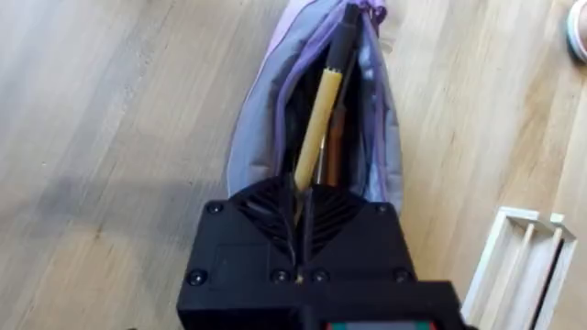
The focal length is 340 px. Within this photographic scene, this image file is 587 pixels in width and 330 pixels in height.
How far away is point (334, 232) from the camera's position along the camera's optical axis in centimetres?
13.3

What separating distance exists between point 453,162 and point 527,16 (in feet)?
0.667

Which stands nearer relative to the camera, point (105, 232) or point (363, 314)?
point (363, 314)

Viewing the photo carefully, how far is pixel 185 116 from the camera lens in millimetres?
250

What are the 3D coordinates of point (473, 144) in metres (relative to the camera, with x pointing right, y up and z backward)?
(0.188, 0.017, -0.357)

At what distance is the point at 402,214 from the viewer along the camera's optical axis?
323mm

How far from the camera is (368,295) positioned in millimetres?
100

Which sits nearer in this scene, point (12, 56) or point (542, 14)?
point (12, 56)

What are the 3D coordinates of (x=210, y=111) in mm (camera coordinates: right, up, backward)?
(-67, 38, -257)

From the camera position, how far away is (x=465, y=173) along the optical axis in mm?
353

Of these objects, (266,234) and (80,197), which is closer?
(266,234)

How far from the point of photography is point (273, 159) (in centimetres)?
20.0

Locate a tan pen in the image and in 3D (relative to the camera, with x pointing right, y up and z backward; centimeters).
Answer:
[319, 109], at (1.2, 2.8, -18.7)

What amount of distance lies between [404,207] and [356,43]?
0.590 feet

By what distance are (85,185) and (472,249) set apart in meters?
0.363

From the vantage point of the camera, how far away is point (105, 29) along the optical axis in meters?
0.231

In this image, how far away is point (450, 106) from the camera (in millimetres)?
345

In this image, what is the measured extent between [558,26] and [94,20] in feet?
1.618
